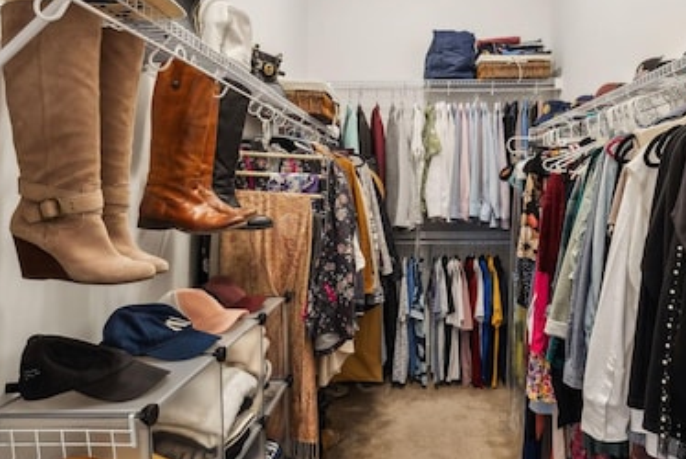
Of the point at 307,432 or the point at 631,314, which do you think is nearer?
the point at 631,314

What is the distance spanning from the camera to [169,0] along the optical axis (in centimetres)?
88

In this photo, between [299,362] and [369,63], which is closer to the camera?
[299,362]

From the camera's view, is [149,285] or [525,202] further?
[525,202]

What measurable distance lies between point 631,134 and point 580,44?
1.82 m

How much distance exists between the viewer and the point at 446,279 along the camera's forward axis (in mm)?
3262

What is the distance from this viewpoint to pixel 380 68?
3.60 metres

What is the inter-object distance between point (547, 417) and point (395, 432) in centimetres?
95

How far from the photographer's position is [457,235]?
11.4 ft

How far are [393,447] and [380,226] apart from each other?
3.61 ft

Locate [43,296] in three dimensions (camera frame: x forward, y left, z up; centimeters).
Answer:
(120, 63, -14)

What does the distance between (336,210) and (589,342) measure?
3.42ft

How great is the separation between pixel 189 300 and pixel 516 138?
7.15ft

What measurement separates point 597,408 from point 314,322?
3.28ft

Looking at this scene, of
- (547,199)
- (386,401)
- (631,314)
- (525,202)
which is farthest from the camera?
(386,401)

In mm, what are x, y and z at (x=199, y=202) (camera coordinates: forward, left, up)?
(1274, 332, 67)

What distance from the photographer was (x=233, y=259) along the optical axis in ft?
6.13

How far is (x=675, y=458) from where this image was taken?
100 centimetres

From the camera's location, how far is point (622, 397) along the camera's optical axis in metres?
1.19

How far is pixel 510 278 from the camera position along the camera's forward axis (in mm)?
3119

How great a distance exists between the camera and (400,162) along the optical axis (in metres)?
3.29

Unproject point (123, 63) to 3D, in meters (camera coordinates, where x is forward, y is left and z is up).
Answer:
(0.97, 0.39, 0.30)

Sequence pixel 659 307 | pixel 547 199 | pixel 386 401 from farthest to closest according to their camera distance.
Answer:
pixel 386 401, pixel 547 199, pixel 659 307
